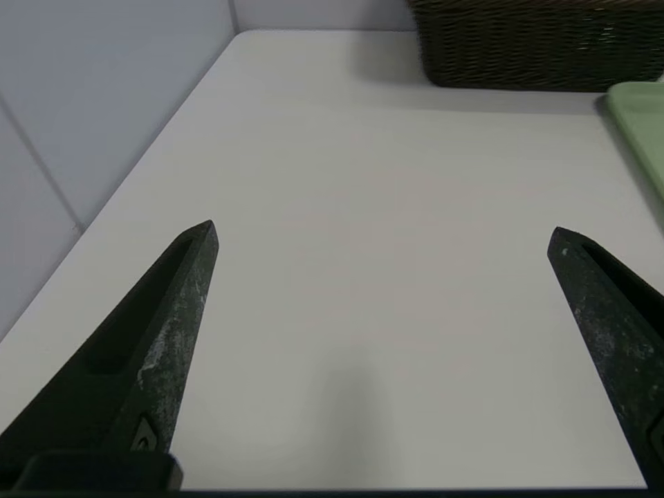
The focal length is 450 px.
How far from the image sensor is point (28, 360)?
0.257m

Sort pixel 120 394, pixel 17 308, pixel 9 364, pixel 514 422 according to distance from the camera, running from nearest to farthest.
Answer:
pixel 120 394 < pixel 514 422 < pixel 9 364 < pixel 17 308

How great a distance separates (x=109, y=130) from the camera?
1.183ft

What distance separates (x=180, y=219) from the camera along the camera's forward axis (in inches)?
13.31

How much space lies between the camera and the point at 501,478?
195mm

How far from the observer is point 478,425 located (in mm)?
213

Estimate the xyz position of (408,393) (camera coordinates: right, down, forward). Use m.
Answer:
(0.040, 0.074, 0.227)

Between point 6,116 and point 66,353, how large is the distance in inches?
5.58

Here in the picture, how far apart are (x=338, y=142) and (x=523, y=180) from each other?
16.1cm

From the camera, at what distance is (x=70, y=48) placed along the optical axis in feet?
1.027

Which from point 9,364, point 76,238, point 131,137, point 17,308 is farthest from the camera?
point 131,137

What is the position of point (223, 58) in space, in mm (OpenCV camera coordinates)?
(-133, -233, 552)

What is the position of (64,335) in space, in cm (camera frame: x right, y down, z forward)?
(-15.8, 5.1, 26.8)

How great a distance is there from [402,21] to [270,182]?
350 mm

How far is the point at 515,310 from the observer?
0.258 m

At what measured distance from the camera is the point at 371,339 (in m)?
0.252

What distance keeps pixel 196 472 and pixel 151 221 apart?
19.5 cm

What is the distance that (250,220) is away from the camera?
332 mm

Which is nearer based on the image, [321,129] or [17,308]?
[17,308]

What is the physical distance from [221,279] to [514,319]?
183 mm

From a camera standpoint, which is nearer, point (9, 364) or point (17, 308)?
point (9, 364)

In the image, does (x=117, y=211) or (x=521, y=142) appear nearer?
(x=117, y=211)

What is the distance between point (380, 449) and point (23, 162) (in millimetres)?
268
